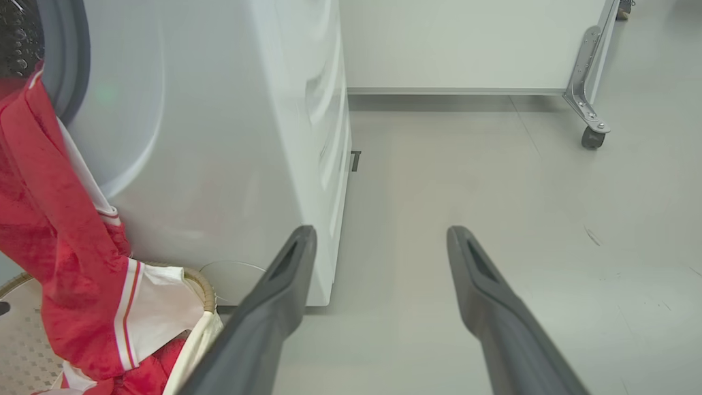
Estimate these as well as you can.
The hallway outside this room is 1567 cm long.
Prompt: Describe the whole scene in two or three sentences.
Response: A white front-loading machine stands on the left, with red and white fabric trailing from its opening into a basket below. Two dark gripper fingers reach in from the bottom over a smooth, pale grey floor. At the top, a white panel stands near a metal leg with a black caster wheel.

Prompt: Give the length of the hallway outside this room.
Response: The hallway outside this room is 1567 cm long.

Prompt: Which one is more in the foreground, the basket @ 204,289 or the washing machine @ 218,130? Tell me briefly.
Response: That would be the washing machine.

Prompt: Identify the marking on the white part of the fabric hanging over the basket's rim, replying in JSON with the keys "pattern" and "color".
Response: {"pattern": "stripes", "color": "red"}

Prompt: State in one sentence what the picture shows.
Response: Red and white fabric hangs from the round opening of a white machine into a basket, with two dark gripper fingers in the foreground.

